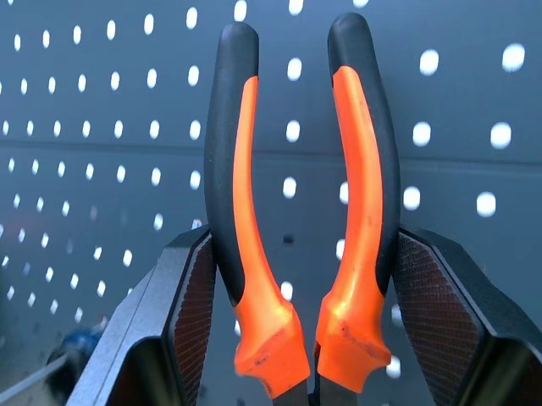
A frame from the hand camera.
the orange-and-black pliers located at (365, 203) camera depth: 8 centimeters
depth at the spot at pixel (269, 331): 8 centimeters
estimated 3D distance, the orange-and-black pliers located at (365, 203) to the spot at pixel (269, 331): 4 centimeters
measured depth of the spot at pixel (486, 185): 12 centimeters
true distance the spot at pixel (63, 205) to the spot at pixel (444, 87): 20 centimeters
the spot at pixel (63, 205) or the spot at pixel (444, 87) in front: The spot at pixel (444, 87)
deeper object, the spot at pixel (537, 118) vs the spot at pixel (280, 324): The spot at pixel (537, 118)
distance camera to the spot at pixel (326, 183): 14 centimeters
